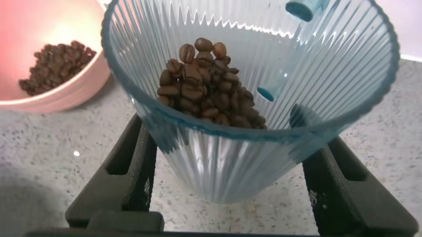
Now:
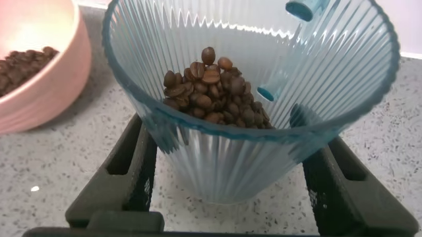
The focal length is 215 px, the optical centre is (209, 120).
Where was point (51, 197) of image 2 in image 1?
[89, 160]
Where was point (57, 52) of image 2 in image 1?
[83, 46]
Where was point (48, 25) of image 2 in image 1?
[77, 23]
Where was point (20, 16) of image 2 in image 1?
[55, 16]
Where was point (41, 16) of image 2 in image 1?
[72, 17]
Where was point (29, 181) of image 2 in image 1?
[71, 148]
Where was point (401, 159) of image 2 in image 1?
[354, 135]
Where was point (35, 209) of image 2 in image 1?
[78, 168]
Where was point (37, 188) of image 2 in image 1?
[78, 153]
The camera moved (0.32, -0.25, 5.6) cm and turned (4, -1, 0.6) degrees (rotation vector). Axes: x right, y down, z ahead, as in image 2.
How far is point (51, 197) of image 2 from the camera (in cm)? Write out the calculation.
In image 1: (89, 160)
Lens distortion: small
Without the rotation = (89, 160) rotated by (-4, 1, -0.6) degrees = (93, 177)
Shift in x = 93 - 51 = 42 px
Pixels from centre = 93 - 209 = -116 px
Depth = (focal length * move right - pixels from centre * move ahead) / shift = (215 * 0.32 - (-116) * 5.6) / 42 = (68.8 - (-649.6)) / 42 = 718.4 / 42 = 17.1 cm
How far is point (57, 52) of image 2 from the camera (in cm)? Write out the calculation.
In image 1: (83, 46)
Lens distortion: small
Without the rotation = (83, 46) rotated by (-4, 1, -0.6) degrees = (90, 64)
Shift in x = 90 - 57 = 33 px
Pixels from centre = 90 - 209 = -119 px
Depth = (focal length * move right - pixels from centre * move ahead) / shift = (215 * 0.32 - (-119) * 5.6) / 33 = (68.8 - (-666.4)) / 33 = 735.2 / 33 = 22.3 cm
